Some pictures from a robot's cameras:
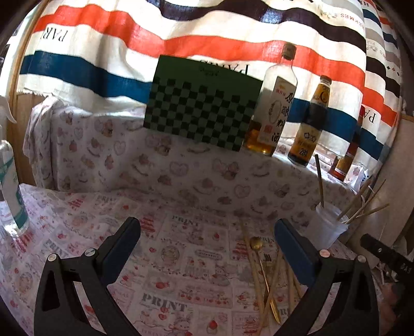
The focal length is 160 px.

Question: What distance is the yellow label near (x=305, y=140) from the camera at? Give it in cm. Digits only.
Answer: 31.5

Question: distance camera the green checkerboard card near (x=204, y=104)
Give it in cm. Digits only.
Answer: 23.2

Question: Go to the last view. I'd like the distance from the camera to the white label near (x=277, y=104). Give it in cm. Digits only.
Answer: 26.0

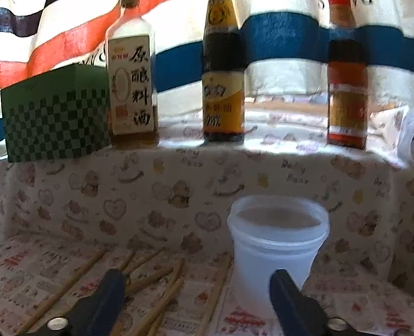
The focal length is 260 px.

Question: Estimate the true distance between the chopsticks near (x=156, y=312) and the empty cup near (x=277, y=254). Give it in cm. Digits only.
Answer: 13.4

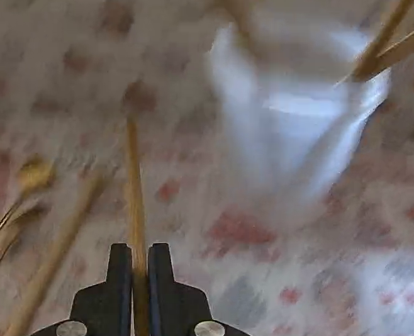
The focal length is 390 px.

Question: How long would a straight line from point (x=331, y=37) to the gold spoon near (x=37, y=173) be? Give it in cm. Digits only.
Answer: 21.7

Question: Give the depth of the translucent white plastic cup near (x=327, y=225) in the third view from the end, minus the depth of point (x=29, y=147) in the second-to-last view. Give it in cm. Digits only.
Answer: -9.1

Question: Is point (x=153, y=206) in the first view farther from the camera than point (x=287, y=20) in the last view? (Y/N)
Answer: Y

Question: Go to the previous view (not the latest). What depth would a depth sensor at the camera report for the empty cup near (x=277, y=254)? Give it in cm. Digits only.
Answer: 19.2

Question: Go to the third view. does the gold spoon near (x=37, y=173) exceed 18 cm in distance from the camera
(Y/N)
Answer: Y

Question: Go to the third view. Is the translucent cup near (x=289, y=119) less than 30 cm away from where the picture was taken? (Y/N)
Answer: Y

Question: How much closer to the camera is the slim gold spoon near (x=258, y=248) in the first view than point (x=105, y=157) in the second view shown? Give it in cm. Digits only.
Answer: 7.3

